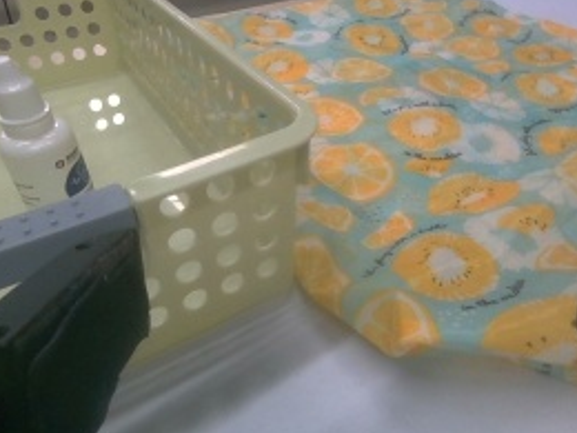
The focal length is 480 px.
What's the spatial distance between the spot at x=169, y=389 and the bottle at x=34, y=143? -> 12 cm.
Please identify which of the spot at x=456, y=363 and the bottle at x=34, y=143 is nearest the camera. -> The spot at x=456, y=363.
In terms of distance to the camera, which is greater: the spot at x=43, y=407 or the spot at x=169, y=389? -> The spot at x=169, y=389.
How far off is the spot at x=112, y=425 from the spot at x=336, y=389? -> 8 cm.
